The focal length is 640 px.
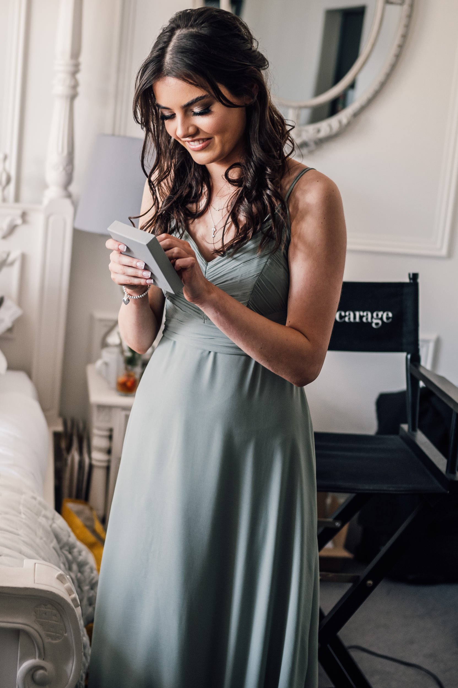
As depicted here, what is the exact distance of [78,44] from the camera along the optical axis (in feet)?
7.09

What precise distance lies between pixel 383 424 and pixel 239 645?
4.87 ft

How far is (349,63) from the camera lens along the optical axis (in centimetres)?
248

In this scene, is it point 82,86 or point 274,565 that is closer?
point 274,565

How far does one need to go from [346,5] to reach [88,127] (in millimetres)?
1089

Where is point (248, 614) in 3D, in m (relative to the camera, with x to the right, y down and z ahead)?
(0.03, 0.47, 1.12)

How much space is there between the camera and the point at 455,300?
269 centimetres

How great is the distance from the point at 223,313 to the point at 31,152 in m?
1.66

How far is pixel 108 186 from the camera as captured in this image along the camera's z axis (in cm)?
209

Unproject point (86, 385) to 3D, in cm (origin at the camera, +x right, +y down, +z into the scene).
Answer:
(-56, 16, 252)

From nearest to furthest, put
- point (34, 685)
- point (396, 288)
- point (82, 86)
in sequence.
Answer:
point (34, 685) → point (396, 288) → point (82, 86)

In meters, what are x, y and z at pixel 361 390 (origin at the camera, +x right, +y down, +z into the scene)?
(0.56, 0.20, 2.71)

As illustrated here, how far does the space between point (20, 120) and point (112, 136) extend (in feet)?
1.32

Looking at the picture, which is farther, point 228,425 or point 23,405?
point 23,405

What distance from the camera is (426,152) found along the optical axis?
256cm

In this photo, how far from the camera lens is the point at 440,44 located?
2.48m

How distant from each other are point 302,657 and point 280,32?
7.09 feet

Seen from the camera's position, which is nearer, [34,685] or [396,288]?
[34,685]

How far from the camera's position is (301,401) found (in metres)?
1.15

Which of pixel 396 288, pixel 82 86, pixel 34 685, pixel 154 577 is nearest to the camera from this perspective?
pixel 34 685

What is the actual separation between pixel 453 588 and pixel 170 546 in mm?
1698

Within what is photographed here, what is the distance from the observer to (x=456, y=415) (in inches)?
61.8

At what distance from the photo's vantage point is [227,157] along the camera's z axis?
1.12 metres
